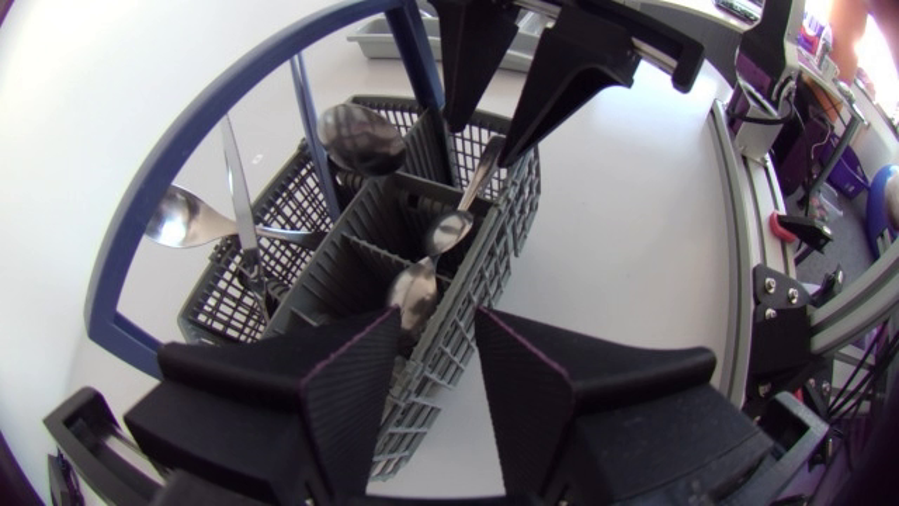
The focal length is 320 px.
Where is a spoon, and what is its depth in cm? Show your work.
Location: (363, 142)
Endpoints: (351, 171), (371, 109)
Span in pixels = √((371 − 351)² + (171 − 109)²) = 65 px
Physical span ≈ 3.0 cm
Distance from the camera = focal length × physical span / span in pixels = 320 × 3.0 / 65 = 14.8 cm
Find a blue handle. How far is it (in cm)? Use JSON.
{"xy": [344, 14], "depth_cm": 10.8}
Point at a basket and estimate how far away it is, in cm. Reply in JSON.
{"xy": [339, 279], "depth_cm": 17.8}
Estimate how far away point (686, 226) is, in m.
0.249
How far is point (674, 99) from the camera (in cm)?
35.2
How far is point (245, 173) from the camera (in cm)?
40.6
